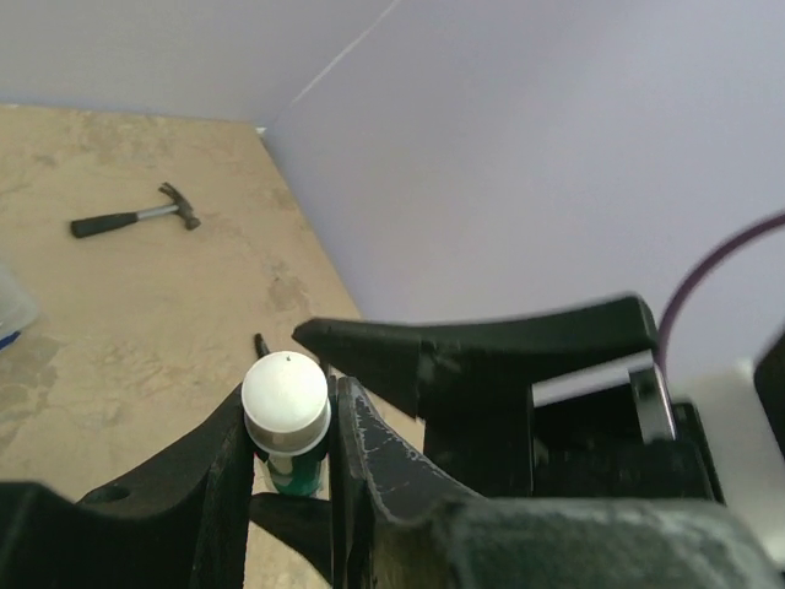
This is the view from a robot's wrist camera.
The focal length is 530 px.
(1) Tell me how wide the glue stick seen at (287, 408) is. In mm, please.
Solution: The glue stick seen at (287, 408) has a width of 18 mm.
